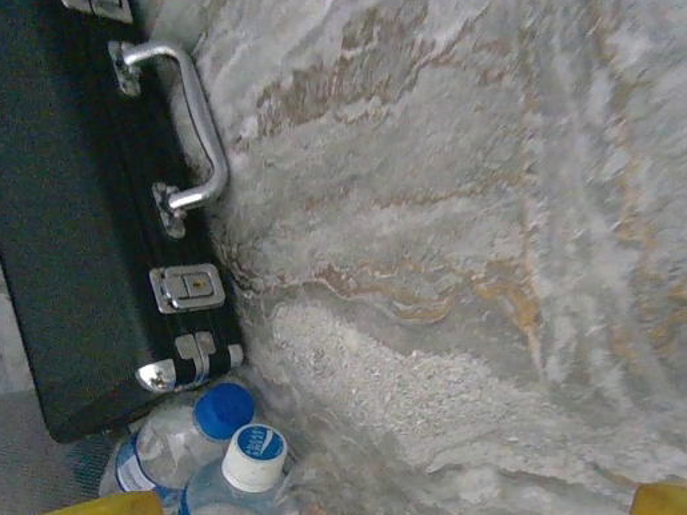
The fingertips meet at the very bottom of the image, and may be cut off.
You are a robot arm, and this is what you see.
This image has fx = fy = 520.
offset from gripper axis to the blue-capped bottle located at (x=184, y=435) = 0.125 m left, 0.124 m down.
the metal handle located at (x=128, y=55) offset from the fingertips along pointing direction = 0.277 m.
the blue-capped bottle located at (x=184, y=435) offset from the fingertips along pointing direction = 0.181 m.
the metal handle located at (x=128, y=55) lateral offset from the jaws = 0.158 m left.
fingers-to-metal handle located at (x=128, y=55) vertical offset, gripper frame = 0.082 m up.
